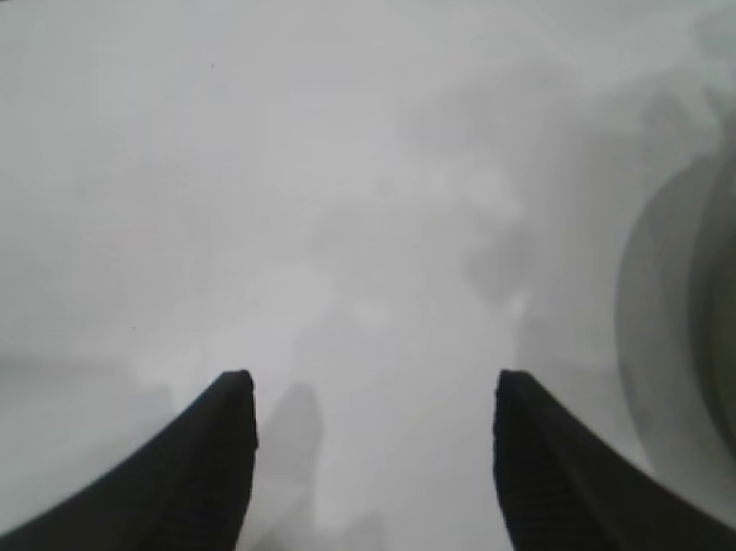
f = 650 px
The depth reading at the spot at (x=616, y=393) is 28.0 cm.
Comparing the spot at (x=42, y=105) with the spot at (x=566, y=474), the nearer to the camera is the spot at (x=566, y=474).
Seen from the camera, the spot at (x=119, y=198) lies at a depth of 24.0 cm.
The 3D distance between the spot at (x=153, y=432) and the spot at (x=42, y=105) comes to 12.5 cm.
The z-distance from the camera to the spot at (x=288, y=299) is 25.0 cm.
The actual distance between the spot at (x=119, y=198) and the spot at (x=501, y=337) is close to 16.0 cm.
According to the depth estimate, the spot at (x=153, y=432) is 22.2 cm from the camera.
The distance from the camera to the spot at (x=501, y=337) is 27.5 cm.
